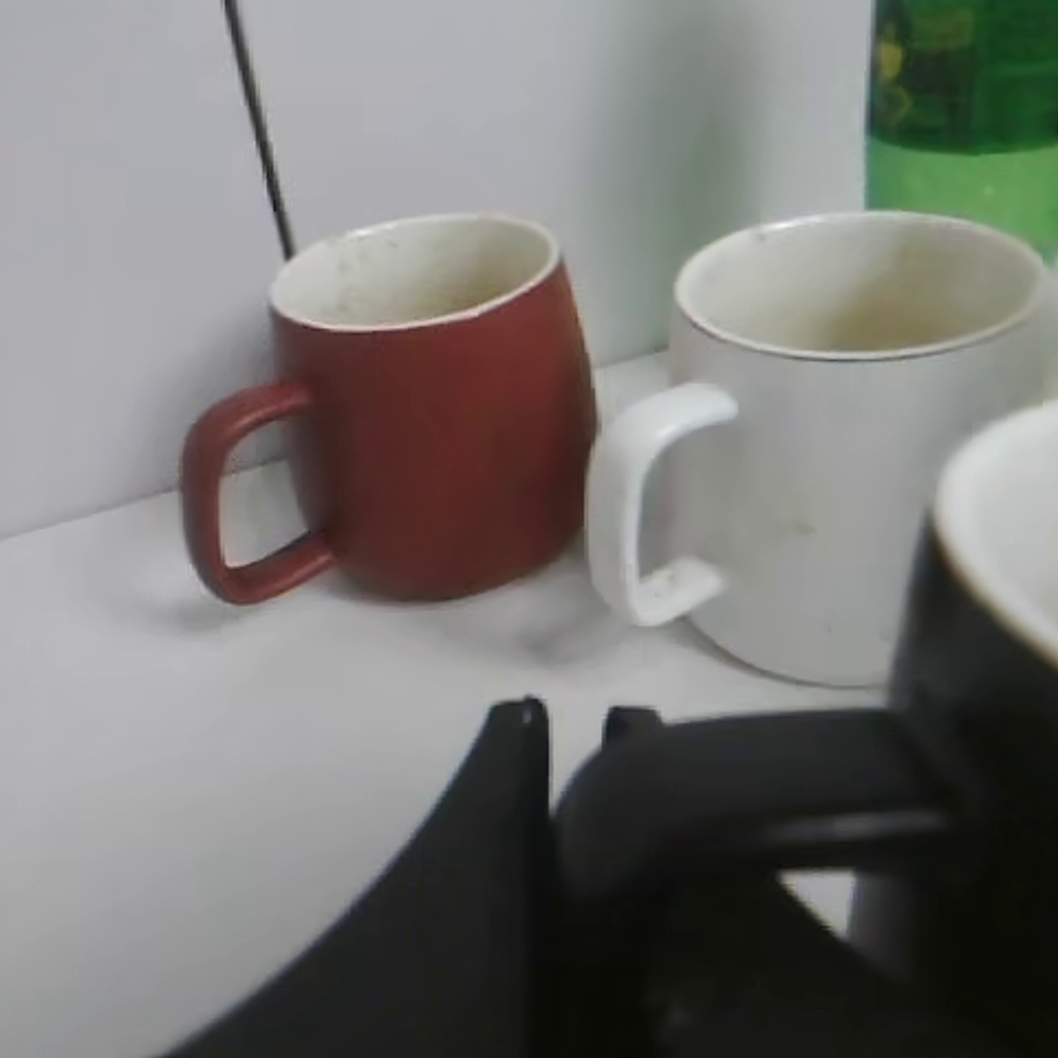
Check whether the cup at pixel (433, 391) measures more than 6 inches from side to side. (yes/no) no
Depth estimate for the cup at pixel (433, 391), please. about 10.3 inches
How far from the camera would you say the bottle at pixel (981, 82) is? about 10.8 inches
